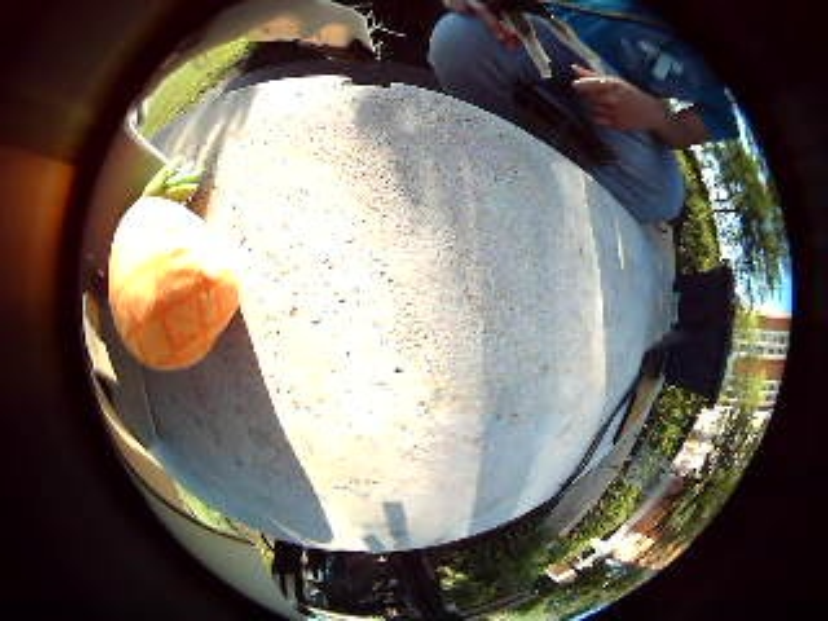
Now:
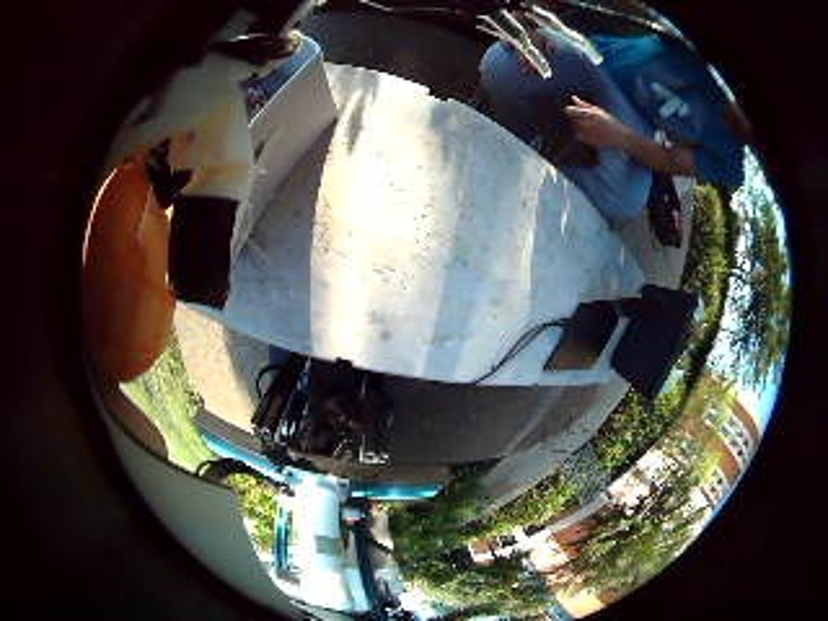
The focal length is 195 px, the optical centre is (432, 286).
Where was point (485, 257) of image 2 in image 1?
[548, 382]
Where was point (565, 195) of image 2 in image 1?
[612, 214]
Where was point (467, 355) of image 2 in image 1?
[530, 493]
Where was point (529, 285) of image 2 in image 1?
[603, 375]
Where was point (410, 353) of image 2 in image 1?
[449, 527]
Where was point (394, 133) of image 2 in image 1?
[279, 177]
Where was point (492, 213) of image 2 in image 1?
[546, 294]
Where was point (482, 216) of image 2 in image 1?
[531, 309]
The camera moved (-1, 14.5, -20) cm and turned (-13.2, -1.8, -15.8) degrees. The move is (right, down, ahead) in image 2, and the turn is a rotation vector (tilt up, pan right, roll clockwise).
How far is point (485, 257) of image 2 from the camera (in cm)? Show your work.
Match in image 1: (548, 382)
Lens distortion: too large to triangulate
Estimated depth ≈ 38.5 cm
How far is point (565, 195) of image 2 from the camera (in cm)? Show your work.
Match in image 1: (612, 214)
Lens distortion: too large to triangulate
Estimated depth ≈ 39.3 cm
